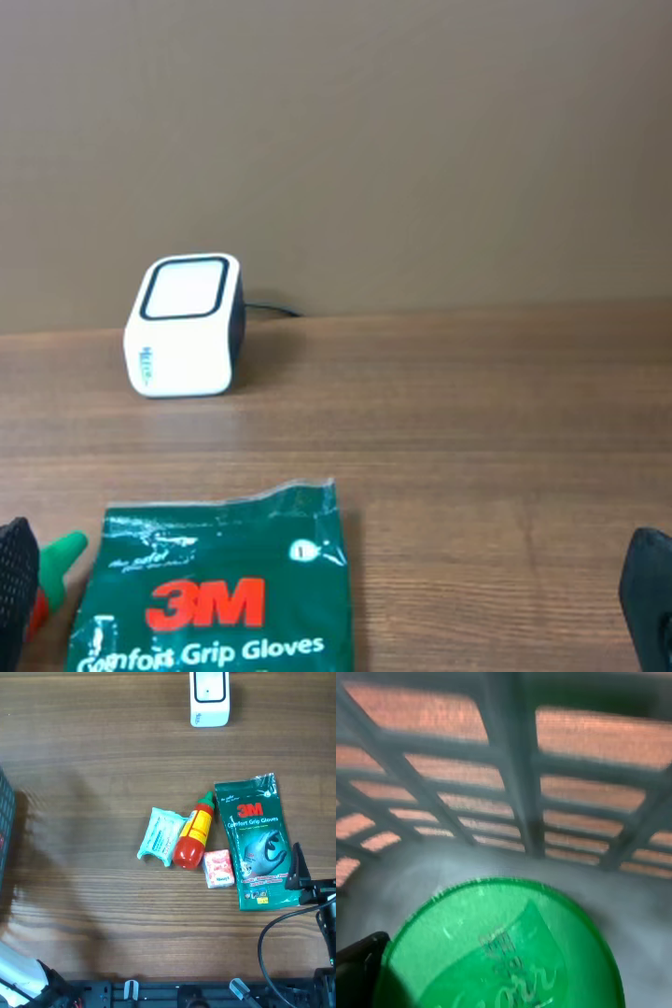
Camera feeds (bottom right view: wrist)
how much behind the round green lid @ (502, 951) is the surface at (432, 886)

9.4cm.

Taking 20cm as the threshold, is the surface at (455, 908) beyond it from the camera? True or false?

False.

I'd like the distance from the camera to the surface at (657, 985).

14.1cm.

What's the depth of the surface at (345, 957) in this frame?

8.0cm.

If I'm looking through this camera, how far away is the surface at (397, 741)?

7.0cm.

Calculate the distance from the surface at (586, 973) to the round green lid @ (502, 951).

2.1cm.

